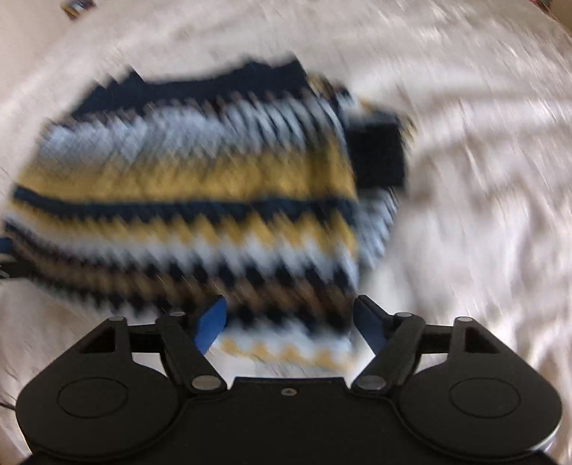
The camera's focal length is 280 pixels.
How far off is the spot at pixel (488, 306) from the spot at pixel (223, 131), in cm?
22.7 centimetres.
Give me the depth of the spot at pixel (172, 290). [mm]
161 millimetres.
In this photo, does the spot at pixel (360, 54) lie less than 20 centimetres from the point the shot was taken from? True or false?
False.
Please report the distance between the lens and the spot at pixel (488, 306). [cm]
14.1 centimetres.
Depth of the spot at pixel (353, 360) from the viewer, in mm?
141 millimetres.
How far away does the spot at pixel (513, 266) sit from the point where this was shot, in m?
0.146 metres.
